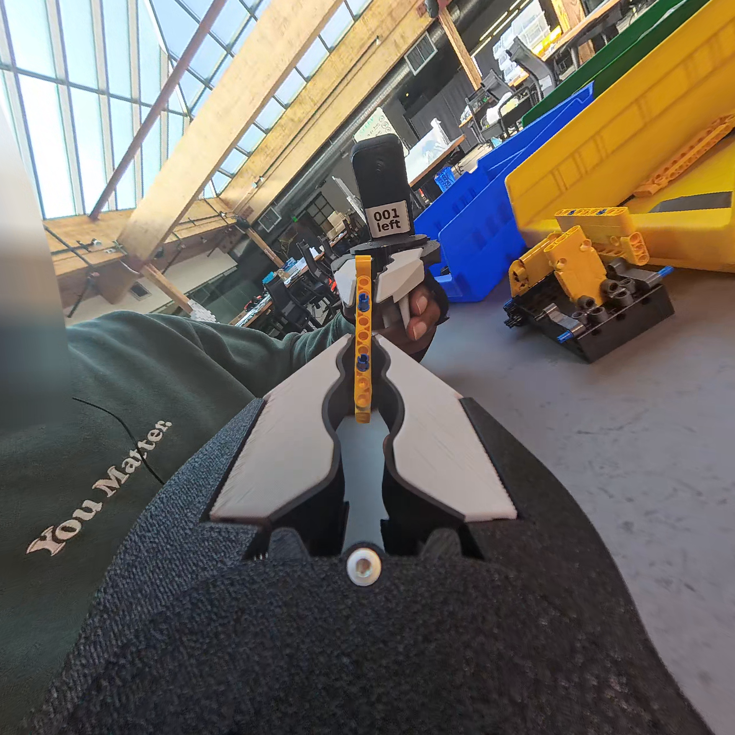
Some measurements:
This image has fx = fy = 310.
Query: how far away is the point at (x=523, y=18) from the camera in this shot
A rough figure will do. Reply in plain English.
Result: The estimated depth of the point at (x=523, y=18) from the camera is 3.7 meters.
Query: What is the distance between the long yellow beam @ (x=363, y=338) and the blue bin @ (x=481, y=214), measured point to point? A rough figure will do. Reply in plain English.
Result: Measured point to point, the long yellow beam @ (x=363, y=338) and the blue bin @ (x=481, y=214) are 0.3 meters apart.
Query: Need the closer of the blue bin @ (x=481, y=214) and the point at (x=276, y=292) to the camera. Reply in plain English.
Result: Looking at the blue bin @ (x=481, y=214) and the point at (x=276, y=292), the camera sits closer to the blue bin @ (x=481, y=214).
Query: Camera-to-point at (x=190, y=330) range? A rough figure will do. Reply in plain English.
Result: From the lens, the point at (x=190, y=330) is about 0.4 meters away.
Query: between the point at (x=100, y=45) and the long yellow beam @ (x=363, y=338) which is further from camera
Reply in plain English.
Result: Between the point at (x=100, y=45) and the long yellow beam @ (x=363, y=338), the more distant from the lens is the point at (x=100, y=45).
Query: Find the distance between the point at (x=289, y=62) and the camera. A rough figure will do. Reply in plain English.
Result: The point at (x=289, y=62) lies at roughly 3.9 meters from the camera.
